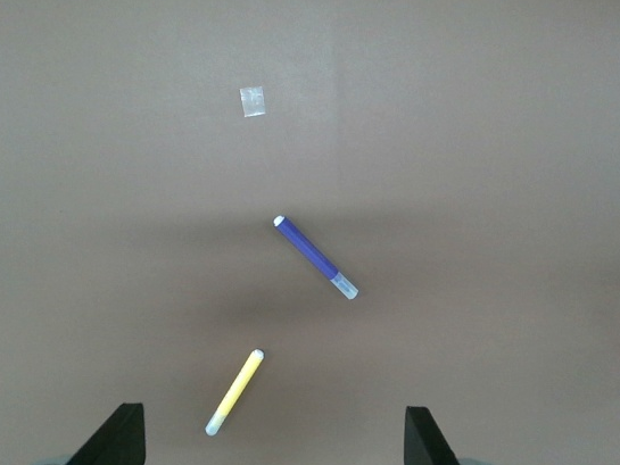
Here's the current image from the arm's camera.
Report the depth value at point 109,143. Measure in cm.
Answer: 48.7 centimetres
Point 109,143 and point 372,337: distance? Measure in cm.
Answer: 38.3 centimetres
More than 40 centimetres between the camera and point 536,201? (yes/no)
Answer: yes
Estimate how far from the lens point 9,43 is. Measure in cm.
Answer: 46.1 centimetres
